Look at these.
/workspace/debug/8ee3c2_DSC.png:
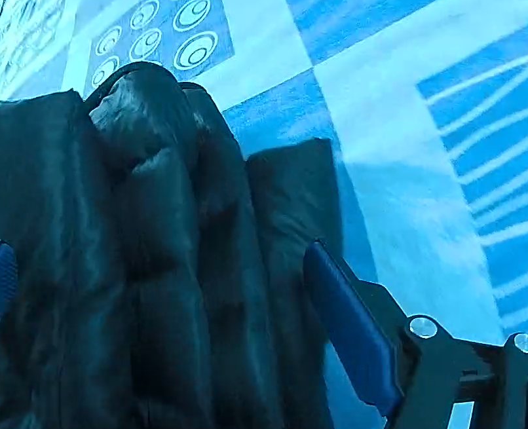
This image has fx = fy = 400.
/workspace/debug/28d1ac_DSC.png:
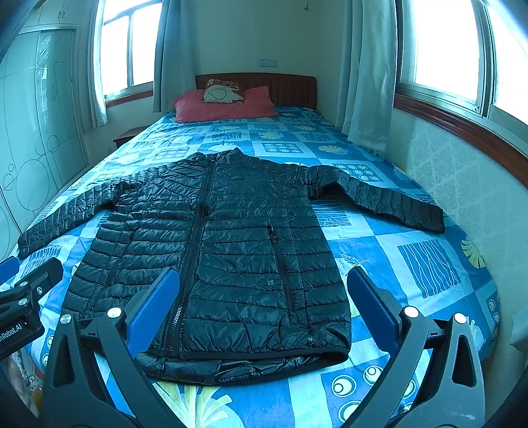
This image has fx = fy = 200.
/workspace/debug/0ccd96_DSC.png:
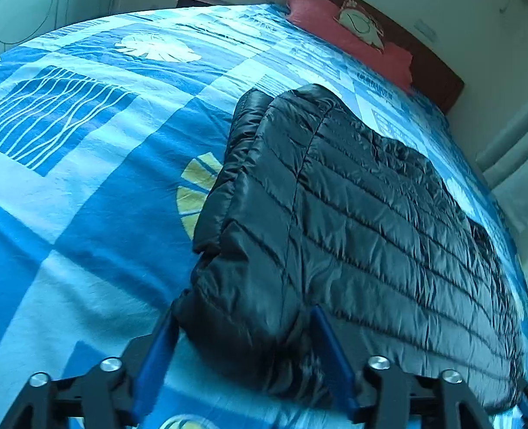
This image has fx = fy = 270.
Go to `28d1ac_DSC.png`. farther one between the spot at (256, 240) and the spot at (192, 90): the spot at (192, 90)
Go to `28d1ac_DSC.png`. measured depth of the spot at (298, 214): 0.42 m
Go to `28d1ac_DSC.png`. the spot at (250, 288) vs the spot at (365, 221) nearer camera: the spot at (250, 288)
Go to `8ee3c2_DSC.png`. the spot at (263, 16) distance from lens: 0.23 m
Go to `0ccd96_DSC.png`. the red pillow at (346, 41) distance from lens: 1.15 m
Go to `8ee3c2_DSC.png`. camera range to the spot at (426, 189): 0.15 m
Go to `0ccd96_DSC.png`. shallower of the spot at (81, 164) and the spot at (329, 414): the spot at (329, 414)
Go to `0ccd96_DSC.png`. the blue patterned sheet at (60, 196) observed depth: 0.13 m
